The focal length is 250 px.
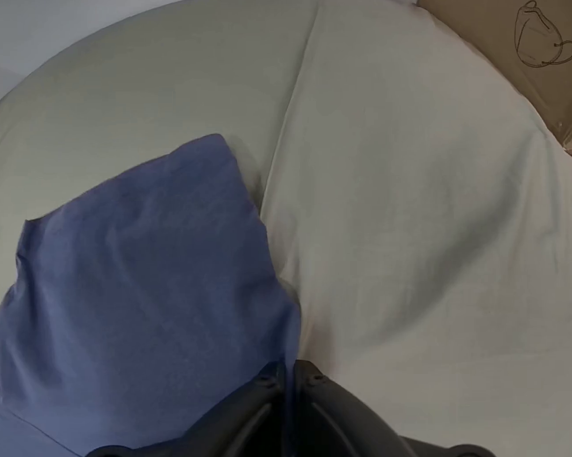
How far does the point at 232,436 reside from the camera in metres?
0.051

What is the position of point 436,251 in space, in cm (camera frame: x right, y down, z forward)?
(8.0, 1.0, 11.8)

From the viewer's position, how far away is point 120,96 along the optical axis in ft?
0.642

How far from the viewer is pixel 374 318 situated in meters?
0.103

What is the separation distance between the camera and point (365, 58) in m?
0.215

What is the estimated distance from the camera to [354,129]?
0.158 metres

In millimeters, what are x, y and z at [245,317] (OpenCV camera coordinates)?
(-18, 40, 107)

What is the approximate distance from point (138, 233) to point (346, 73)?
207 mm

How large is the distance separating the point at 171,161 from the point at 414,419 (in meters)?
0.190

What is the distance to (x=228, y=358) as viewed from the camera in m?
0.101

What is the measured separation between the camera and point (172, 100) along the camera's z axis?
18.1 centimetres

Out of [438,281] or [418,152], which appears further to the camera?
[418,152]

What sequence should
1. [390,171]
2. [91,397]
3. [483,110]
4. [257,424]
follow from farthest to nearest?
[483,110] → [390,171] → [91,397] → [257,424]

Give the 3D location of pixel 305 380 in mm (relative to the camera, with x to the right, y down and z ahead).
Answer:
(7, 55, 80)

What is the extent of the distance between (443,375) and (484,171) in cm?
14.6

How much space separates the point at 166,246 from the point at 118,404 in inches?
3.44

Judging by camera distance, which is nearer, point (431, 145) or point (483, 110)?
point (431, 145)

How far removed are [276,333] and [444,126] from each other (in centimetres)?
19.5

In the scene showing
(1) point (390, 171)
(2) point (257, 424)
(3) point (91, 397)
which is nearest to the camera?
(2) point (257, 424)

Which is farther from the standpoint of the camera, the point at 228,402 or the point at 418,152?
the point at 418,152

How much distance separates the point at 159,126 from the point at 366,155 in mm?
148

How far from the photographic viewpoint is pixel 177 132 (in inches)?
6.32

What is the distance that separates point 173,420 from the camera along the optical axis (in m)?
0.086
